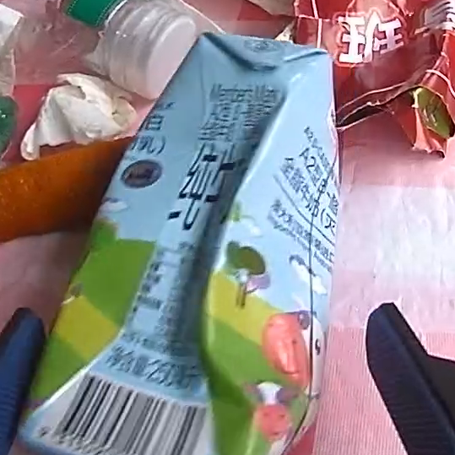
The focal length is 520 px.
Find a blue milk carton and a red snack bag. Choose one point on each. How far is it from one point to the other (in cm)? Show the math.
Blue milk carton: at (207, 275), depth ≈ 9.9 cm
Red snack bag: at (384, 30), depth ≈ 20.6 cm
Gap across the image ≈ 11.2 cm
Depth gap = 20.6 − 9.9 = 10.7 cm
Straight-line distance = √(gap across the image² + depth gap²) = √(11.2² + 10.7²) = 15.5 cm
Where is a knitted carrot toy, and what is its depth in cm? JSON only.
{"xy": [38, 191], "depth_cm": 17.2}
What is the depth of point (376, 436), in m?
0.12
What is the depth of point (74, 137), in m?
0.19
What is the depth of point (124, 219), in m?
0.12
